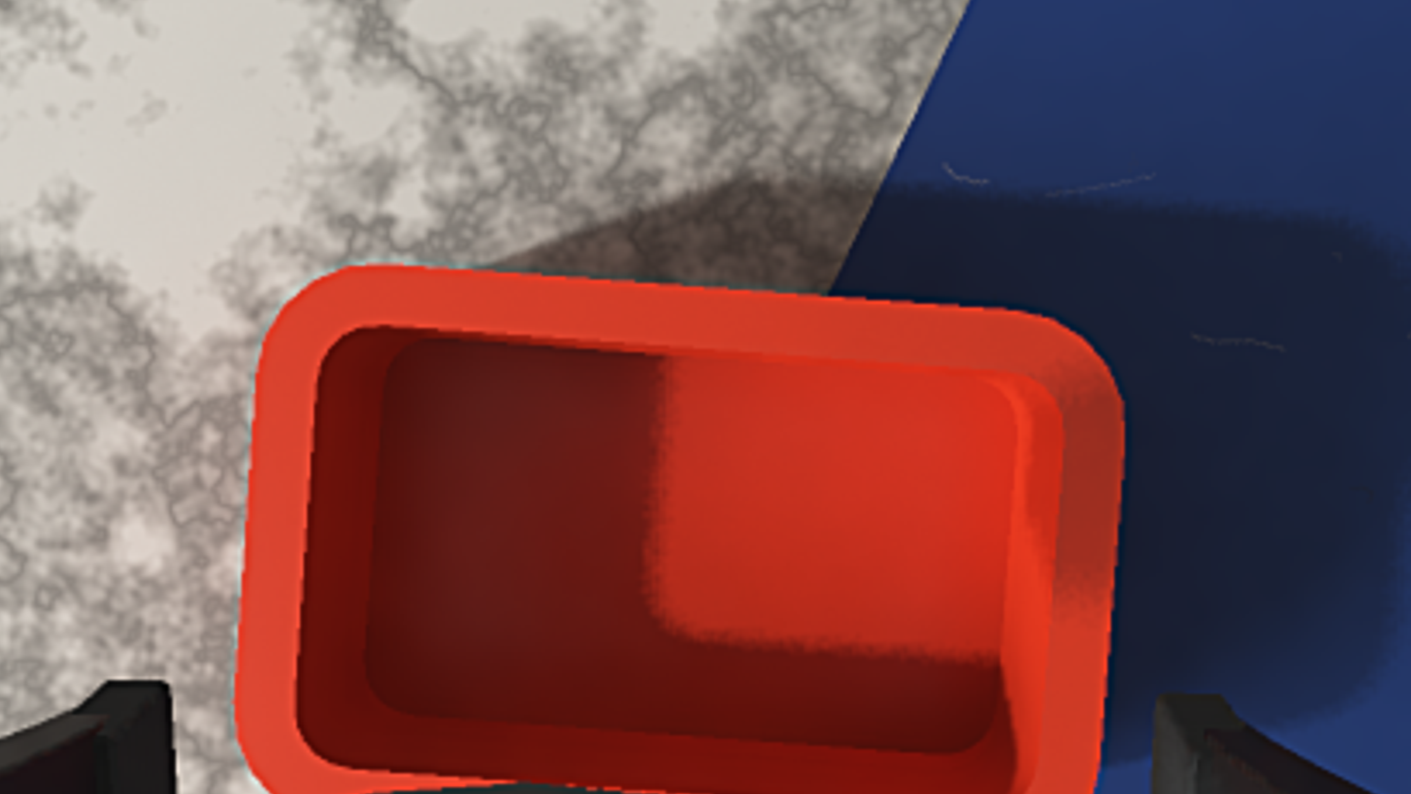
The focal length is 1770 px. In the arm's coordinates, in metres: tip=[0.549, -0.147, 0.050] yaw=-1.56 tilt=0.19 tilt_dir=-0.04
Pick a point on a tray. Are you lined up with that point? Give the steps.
Tray: pixel (684, 554)
Spot straight below the gripper: (697, 638)
Gap right in the picture ≈ -0.002 m
Gap up in the picture ≈ 0.013 m
Picture right, in the arm's axes = (cos(yaw), sin(yaw)) = (cos(-1.56), sin(-1.56)) = (0.011, -1.000)
Picture up, in the arm's axes = (-sin(yaw), cos(yaw)) = (1.000, 0.011)
Move = gap right × picture right + gap up × picture up = -0.002 × (0.011, -1.000) + 0.013 × (1.000, 0.011) = (0.013, 0.002) m
Target = tip + move = (0.549, -0.147) + (0.013, 0.002) = (0.562, -0.145) m
Distance to move = √(0.013² + 0.002²) = 0.013 m
Lined up (within 0.02 m)? 0.013 < 0.02, so yes
